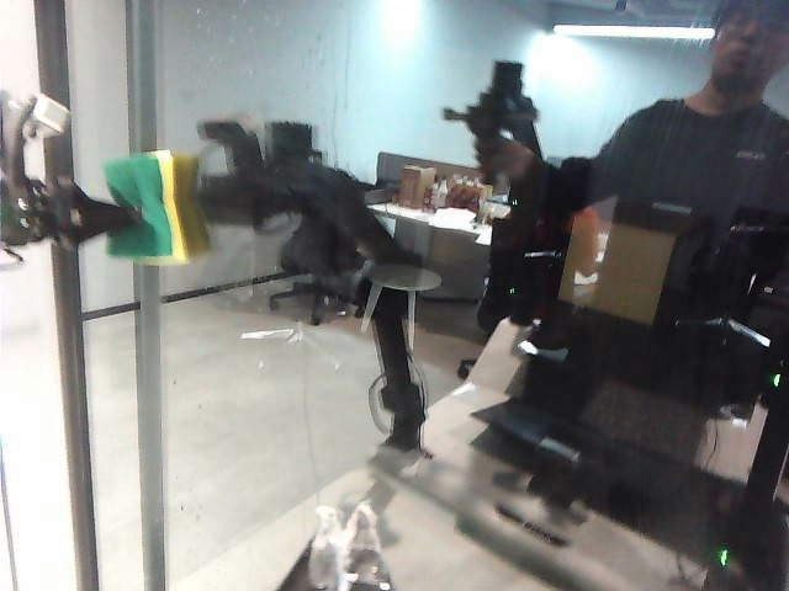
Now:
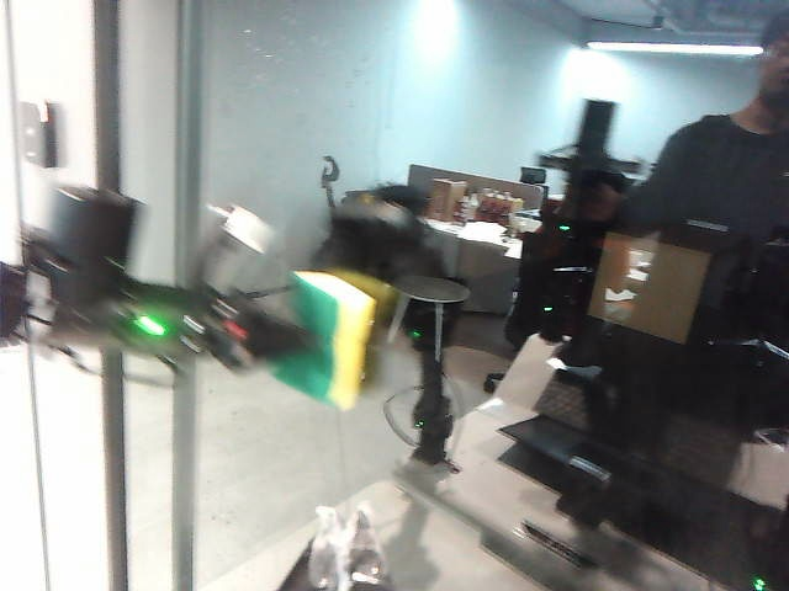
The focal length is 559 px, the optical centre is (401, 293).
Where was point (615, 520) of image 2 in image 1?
[586, 499]
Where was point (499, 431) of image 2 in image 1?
[472, 416]
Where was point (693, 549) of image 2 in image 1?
[661, 525]
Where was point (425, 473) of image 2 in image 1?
[399, 460]
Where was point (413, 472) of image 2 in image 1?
[387, 459]
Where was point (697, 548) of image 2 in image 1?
[665, 523]
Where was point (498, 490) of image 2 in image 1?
[472, 474]
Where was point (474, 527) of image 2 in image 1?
[448, 512]
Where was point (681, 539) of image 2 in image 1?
[649, 515]
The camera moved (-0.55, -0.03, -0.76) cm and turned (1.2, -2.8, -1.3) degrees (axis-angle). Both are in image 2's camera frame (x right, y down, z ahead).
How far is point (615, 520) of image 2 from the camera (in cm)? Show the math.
In image 1: (586, 499)
Lens distortion: small
Corrected for the turn = (586, 499) rotated by (-1.2, 2.8, 1.3) degrees = (613, 521)
Parallax in x = 613 − 615 = -2 px, too small to triangulate
Estimated depth ≈ 107.0 cm
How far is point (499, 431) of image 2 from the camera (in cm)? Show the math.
In image 1: (472, 416)
Lens distortion: small
Corrected for the turn = (472, 416) rotated by (-1.2, 2.8, 1.3) degrees = (497, 431)
Parallax in x = 497 − 499 = -2 px, too small to triangulate
Estimated depth ≈ 134.1 cm
